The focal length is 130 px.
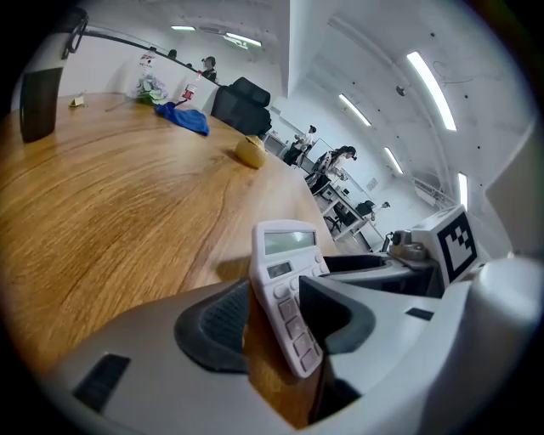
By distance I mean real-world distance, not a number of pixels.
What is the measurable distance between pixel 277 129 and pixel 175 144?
15.509 ft

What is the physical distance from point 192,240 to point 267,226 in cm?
7.6

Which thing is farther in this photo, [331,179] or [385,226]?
[385,226]

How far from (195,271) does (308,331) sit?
0.367 ft

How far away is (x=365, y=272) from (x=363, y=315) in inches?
3.12

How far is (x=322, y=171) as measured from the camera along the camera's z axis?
81.82 inches

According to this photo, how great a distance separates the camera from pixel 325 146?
13.121 ft

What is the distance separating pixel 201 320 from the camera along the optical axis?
1.63 inches

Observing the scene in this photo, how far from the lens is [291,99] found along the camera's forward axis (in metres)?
3.29

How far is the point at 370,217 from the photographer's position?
11.419ft

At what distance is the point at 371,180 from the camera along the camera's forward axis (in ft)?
14.27

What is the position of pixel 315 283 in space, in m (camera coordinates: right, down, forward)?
(0.028, 0.044, 0.076)

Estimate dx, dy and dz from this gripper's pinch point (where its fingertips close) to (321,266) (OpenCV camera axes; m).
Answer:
(0.054, 0.010, 0.040)

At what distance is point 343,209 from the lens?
276.2 cm

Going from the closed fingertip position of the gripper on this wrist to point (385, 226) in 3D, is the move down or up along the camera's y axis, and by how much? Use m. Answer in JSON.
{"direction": "down", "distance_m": 0.306}

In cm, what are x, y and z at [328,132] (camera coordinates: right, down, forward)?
(191.2, -289.9, 371.2)

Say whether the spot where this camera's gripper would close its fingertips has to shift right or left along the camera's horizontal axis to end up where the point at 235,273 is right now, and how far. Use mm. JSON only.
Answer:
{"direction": "left", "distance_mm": 45}

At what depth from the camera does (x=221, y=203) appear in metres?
0.17

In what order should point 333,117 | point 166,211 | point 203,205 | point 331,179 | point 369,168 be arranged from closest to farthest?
1. point 166,211
2. point 203,205
3. point 331,179
4. point 333,117
5. point 369,168

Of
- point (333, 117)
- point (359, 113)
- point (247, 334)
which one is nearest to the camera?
point (247, 334)

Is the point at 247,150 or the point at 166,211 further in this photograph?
the point at 247,150

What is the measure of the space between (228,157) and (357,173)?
5.49 m

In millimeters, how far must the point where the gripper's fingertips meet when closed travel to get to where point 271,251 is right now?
26

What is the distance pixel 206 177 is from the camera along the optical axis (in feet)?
0.63

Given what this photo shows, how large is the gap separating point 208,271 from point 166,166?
0.541 feet

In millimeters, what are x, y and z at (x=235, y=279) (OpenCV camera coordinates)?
(-35, 60, 113)

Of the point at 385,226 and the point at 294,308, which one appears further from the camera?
the point at 385,226
